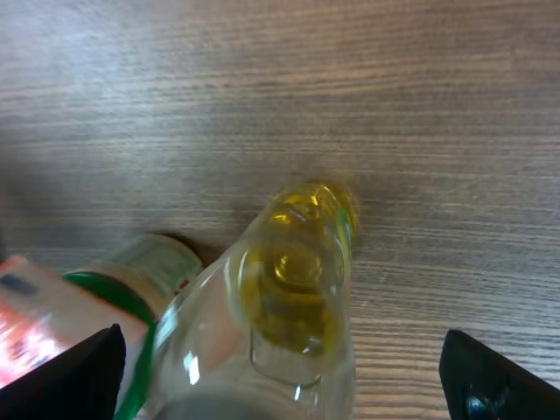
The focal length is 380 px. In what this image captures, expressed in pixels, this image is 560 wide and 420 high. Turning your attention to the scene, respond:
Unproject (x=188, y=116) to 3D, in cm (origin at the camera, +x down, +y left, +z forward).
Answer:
(-4.9, 4.8, 19.8)

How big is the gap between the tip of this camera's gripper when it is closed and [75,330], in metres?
0.062

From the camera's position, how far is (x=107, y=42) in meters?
0.197

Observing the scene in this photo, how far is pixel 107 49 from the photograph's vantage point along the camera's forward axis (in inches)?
7.80

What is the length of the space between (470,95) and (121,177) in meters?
0.184

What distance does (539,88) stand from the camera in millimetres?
164

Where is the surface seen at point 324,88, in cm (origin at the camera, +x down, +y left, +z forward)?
(-5.9, -2.2, 18.2)

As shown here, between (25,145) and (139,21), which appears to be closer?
(139,21)

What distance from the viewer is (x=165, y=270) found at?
0.592 feet

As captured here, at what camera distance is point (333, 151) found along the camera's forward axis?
0.188m

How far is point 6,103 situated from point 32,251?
90mm

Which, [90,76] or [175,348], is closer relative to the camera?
[175,348]

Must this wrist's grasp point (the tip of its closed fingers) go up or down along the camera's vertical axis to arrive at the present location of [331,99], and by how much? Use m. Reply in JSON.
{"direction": "up", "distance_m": 0.088}

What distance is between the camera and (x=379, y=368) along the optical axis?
211mm

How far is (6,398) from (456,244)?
7.22 inches

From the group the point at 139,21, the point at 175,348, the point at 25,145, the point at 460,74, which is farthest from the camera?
the point at 25,145

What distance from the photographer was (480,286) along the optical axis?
0.190 metres

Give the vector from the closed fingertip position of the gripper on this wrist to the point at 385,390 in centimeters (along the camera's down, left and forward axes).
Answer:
(6.8, -6.0, 11.9)

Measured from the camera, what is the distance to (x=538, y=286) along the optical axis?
18.4cm

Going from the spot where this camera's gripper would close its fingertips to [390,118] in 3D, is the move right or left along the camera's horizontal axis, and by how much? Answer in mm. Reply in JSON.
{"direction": "right", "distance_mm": 52}

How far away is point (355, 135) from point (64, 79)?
0.161 meters

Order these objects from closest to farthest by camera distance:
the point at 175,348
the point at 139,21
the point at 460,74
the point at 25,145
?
the point at 175,348 → the point at 460,74 → the point at 139,21 → the point at 25,145

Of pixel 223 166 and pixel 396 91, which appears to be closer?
pixel 396 91

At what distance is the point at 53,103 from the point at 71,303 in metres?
0.143

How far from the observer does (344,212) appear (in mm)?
193

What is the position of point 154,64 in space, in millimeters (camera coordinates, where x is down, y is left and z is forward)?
(-75, 65, 195)

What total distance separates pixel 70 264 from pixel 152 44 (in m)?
0.141
